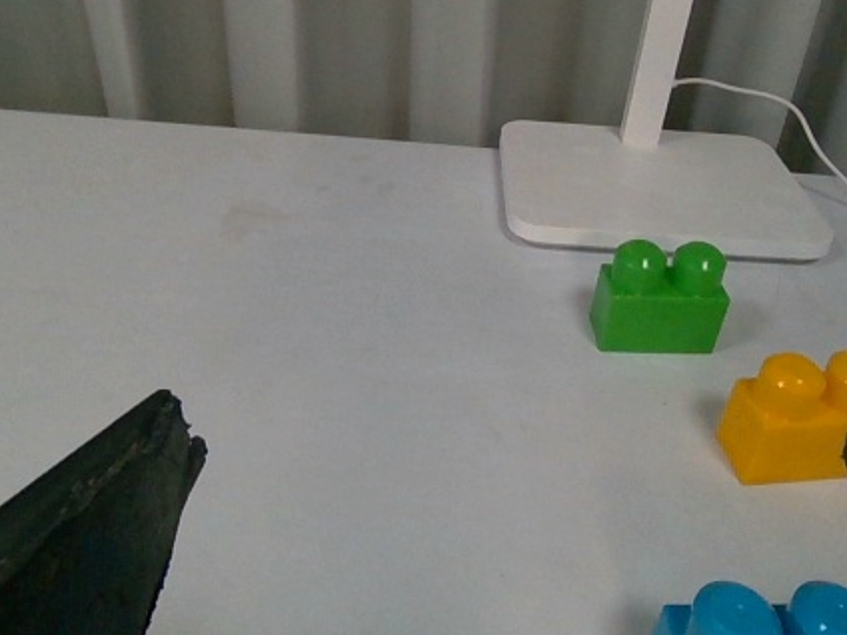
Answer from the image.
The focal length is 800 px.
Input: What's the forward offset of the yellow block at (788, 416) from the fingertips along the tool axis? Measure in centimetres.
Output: Approximately 18.3 centimetres.
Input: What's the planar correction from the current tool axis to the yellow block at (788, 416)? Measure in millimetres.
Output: Right 141 millimetres / down 155 millimetres.
